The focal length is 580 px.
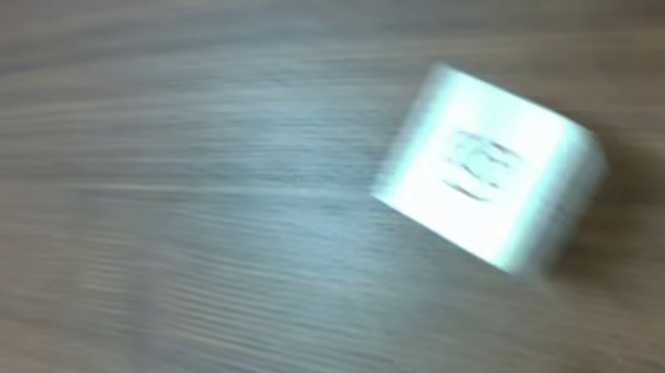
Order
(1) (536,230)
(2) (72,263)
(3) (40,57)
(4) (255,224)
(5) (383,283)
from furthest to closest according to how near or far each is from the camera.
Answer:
(3) (40,57) > (2) (72,263) > (4) (255,224) > (5) (383,283) > (1) (536,230)

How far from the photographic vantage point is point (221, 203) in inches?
7.06

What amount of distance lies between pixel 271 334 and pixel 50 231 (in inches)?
4.12

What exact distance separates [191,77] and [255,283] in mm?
73

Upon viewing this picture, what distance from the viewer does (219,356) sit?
0.560 ft

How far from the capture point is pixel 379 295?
0.15 meters

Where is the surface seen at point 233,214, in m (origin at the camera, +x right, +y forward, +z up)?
(-0.029, 0.176, -0.008)

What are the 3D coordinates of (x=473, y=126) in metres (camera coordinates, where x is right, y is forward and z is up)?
(0.027, 0.110, 0.011)

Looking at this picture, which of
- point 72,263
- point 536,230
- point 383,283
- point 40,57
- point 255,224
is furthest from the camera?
point 40,57

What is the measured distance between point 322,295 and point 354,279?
0.01 m

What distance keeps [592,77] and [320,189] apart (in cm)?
7.6

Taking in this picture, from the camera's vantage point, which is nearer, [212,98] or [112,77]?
[212,98]

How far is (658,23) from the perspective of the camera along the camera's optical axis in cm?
12.3

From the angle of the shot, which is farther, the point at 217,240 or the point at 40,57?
the point at 40,57

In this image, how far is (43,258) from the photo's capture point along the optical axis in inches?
8.59

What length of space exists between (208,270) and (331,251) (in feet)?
0.14

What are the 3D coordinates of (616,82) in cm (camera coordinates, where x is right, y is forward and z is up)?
(6.4, 12.5, 2.4)

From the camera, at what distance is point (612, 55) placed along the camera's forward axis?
127 mm

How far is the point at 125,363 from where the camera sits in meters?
0.19

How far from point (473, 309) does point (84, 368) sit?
136 millimetres

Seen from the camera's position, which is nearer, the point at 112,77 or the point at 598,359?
the point at 598,359

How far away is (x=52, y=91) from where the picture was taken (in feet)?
0.76

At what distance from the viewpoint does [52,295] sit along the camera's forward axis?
0.698ft
